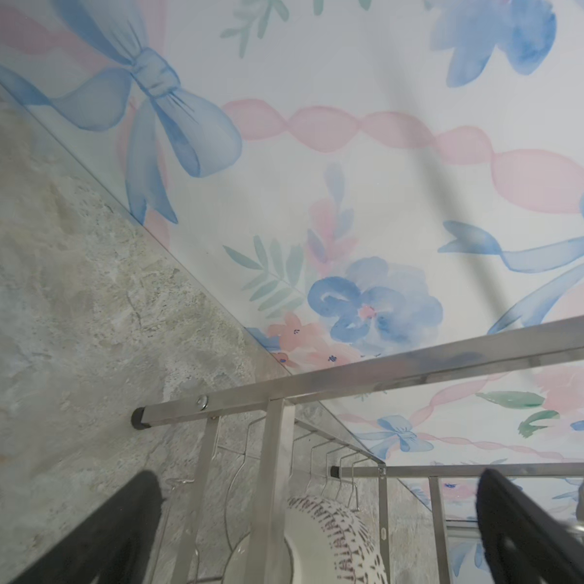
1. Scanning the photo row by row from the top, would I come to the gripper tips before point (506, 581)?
yes
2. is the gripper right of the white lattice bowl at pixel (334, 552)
no
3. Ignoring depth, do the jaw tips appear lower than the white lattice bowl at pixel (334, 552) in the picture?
no
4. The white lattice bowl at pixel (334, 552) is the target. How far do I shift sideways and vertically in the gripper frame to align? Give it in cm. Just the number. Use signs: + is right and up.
(1.0, -12.1)
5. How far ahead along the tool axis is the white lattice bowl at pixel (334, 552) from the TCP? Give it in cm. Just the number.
4.7
